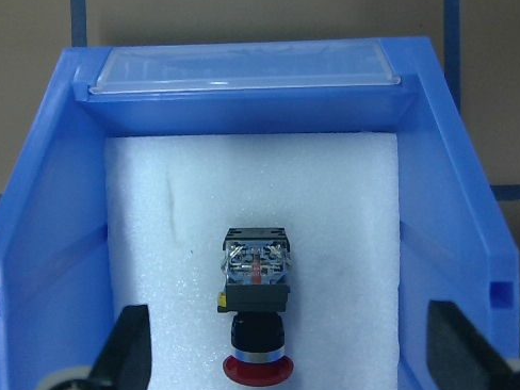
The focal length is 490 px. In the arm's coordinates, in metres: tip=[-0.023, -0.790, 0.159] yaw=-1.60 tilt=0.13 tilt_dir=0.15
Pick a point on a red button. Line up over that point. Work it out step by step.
Red button: at (257, 311)
Spot straight below the gripper: (276, 252)
Gap right in the picture ≈ -0.011 m
Gap up in the picture ≈ -0.032 m
Picture right, in the arm's axes = (cos(yaw), sin(yaw)) = (cos(-1.60), sin(-1.60)) = (-0.029, -1.000)
Picture up, in the arm's axes = (-sin(yaw), cos(yaw)) = (1.000, -0.029)
Move = gap right × picture right + gap up × picture up = -0.011 × (-0.029, -1.000) + (-0.032) × (1.000, -0.029) = (-0.032, 0.012) m
Target = tip + move = (-0.023, -0.790) + (-0.032, 0.012) = (-0.055, -0.778) m
Distance to move = √((-0.032)² + 0.012²) = 0.034 m
Lined up to begin with (within 0.02 m)? 0.034 ≥ 0.02, so no
